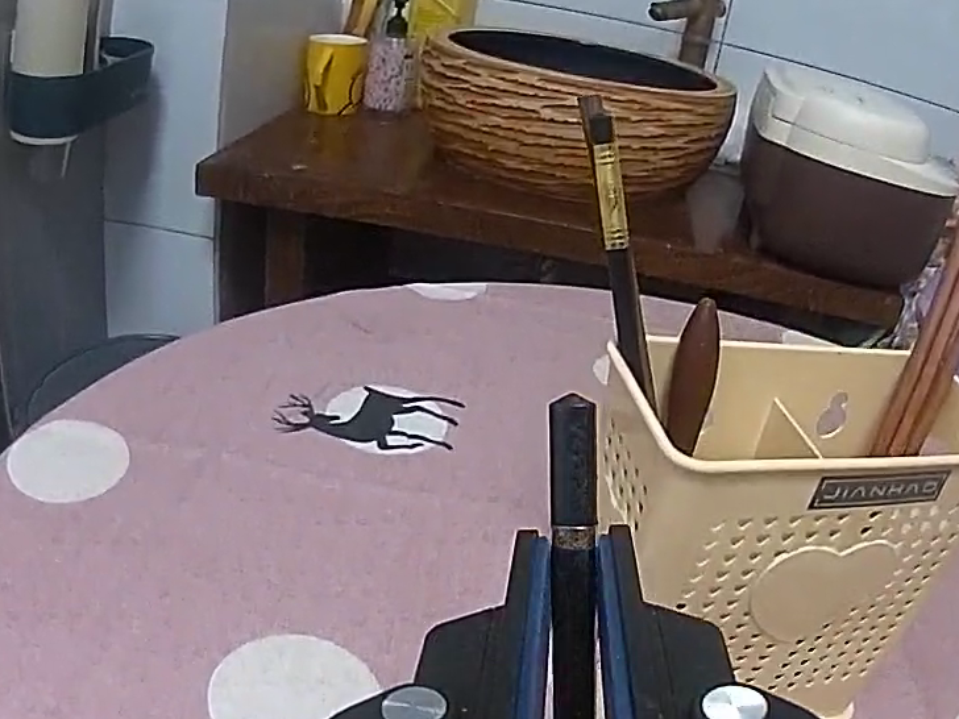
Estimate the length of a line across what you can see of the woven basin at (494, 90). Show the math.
Physical size ≈ 34.0 cm
Edge pixels: (421, 86), (717, 149)
Size in the image = √((717 - 421)² + (149 - 86)²) = 303 px
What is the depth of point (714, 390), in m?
0.28
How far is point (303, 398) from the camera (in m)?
0.46
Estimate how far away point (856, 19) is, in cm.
112.3
